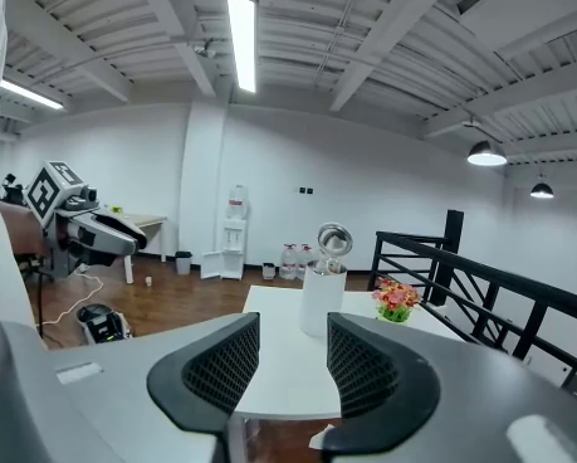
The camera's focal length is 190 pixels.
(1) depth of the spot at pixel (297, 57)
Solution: 191.5 cm
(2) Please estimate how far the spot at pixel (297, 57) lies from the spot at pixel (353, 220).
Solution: 262.7 cm
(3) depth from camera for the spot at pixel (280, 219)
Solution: 303.2 cm
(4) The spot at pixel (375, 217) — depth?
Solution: 318.8 cm
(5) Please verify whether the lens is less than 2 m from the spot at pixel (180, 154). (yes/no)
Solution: No
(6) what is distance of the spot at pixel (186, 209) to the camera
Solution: 266.5 cm
